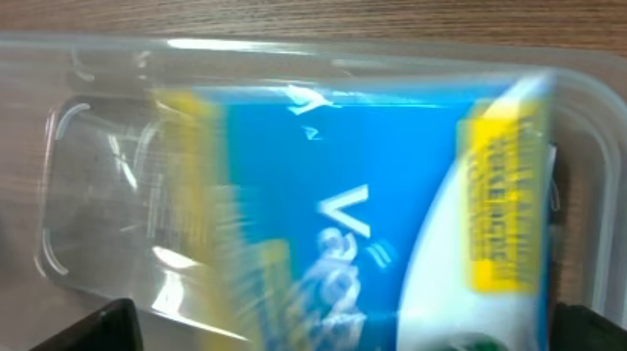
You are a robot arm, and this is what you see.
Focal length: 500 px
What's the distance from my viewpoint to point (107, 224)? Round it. approximately 0.29 m
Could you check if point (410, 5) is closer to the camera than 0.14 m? no
